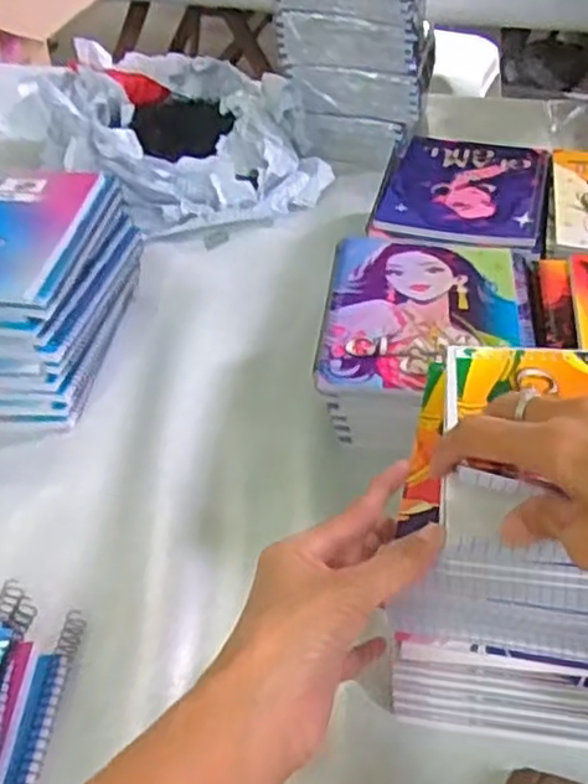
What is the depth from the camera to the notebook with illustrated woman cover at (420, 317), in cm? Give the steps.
Edge pixels: (320, 333), (531, 331)
Physical span across the view ~ 16.5 cm
Span in the image = sqrt((531 - 320)**2 + (333 - 331)**2) = 211 px
Focal length ~ 830 px
Distance = focal length * physical span / span in the image = 830 * 16.5 / 211 = 64.9 cm
